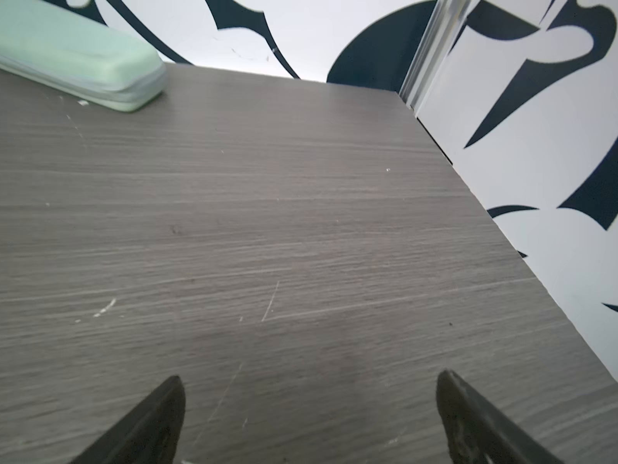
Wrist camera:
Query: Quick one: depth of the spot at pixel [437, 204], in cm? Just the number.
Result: 27.3
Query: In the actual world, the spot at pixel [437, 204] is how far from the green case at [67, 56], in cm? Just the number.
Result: 36.8
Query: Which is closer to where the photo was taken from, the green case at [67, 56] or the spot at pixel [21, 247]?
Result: spot at pixel [21, 247]
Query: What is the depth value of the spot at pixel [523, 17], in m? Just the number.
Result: 0.290
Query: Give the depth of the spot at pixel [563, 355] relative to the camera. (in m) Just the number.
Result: 0.188
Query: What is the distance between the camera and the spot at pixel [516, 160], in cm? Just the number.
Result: 30.2
